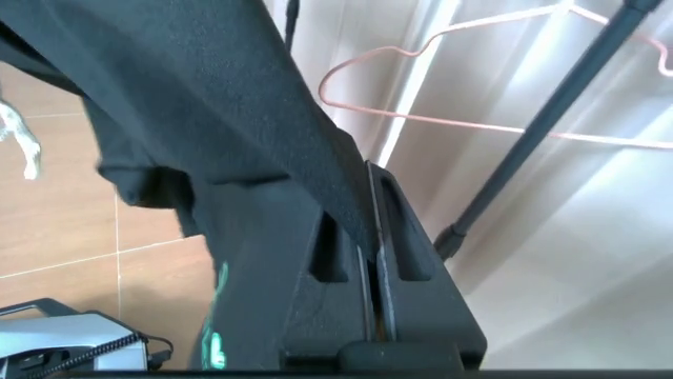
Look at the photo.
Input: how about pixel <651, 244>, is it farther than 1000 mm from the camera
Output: No
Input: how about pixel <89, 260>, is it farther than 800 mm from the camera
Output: Yes
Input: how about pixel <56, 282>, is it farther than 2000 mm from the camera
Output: No
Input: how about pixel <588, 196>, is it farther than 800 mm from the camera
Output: No
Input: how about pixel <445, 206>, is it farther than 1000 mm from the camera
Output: No
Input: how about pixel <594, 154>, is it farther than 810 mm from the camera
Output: No
